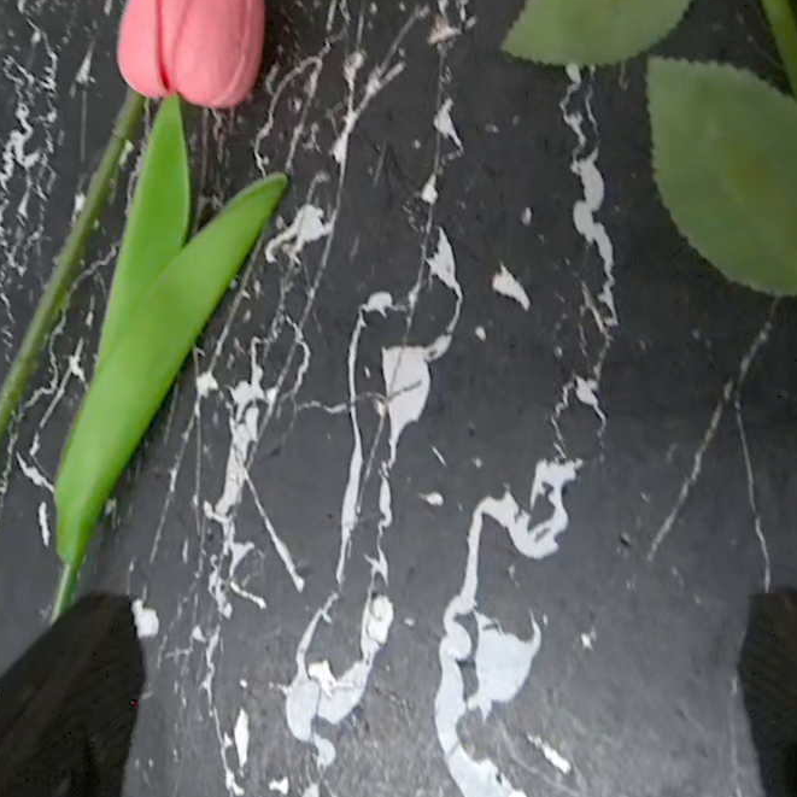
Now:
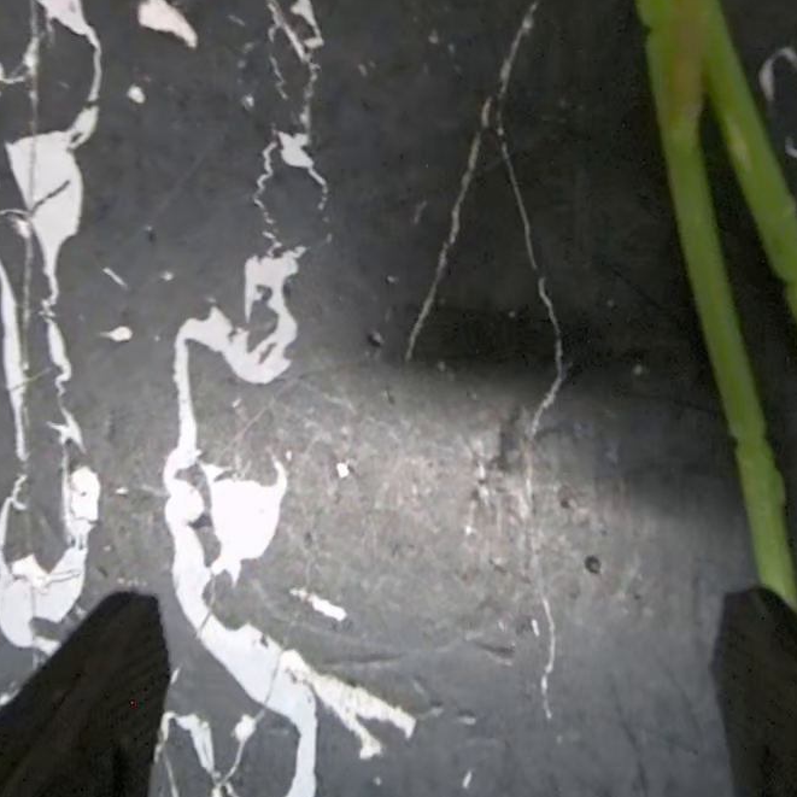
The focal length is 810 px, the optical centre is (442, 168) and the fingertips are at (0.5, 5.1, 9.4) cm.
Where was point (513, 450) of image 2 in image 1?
[723, 651]
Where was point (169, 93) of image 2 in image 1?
[503, 336]
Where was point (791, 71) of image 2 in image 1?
out of view
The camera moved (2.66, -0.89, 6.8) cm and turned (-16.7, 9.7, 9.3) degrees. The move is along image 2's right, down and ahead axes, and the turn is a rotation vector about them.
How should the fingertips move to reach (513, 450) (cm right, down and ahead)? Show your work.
In image 1: (723, 651)
Lens distortion: small, but non-square pixels can throw off triangulation
Estimated depth: about 12.5 cm
Right of the camera: about 1.1 cm
Down from the camera: about 4.1 cm
Offset = (right, down, depth) - fingertips = (1.1, 4.1, 12.5) - (0.5, 5.1, 9.4) = (0.6, -1.0, 3.1) cm
If I closed now, would that point be between the fingertips? no
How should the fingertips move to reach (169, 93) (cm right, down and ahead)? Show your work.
In image 1: (503, 336)
Lens distortion: small
Without the rotation = (503, 336) rotated by (16.7, -9.7, -9.3) degrees = (372, 97)
Parallax in x = 372 - 169 = 203 px
Pixels from centre = 372 - 442 = -70 px
Depth = (focal length * move right - pixels from centre * move ahead) / parallax = (810 * 2.66 - (-70) * 6.8) / 203 = (2154.6 - (-476)) / 203 = 2630.6 / 203 = 13.0 cm
Right of the camera = (x - centre x) * depth / focal length = (169 - 442) * 13.0 / 810 = -4.4 cm
Down from the camera = (y - centre y) * depth / focal length = (93 - 168) * 13.0 / 810 = -1.2 cm
Offset = (right, down, depth) - fingertips = (-4.4, -1.2, 13.0) - (0.5, 5.1, 9.4) = (-4.9, -6.3, 3.6) cm
If I closed now, would that point be between the fingertips? no
